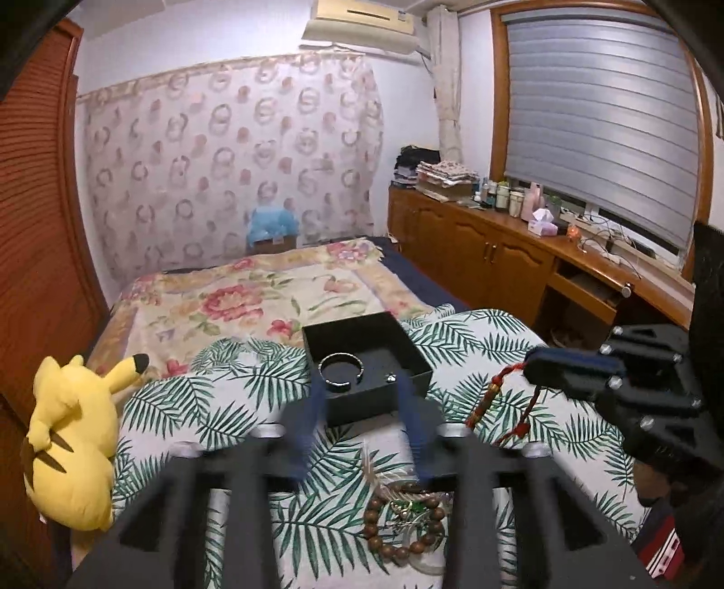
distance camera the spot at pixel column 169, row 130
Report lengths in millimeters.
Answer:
1248 millimeters.
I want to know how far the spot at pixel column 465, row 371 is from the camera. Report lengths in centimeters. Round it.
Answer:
Maybe 38 centimeters.
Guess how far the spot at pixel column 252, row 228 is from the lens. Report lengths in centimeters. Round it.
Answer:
Around 188 centimeters.
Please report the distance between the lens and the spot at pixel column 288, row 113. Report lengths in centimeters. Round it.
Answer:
Maybe 157 centimeters.
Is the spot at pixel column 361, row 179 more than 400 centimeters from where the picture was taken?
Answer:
no
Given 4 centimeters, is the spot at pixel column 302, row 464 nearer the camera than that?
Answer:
no
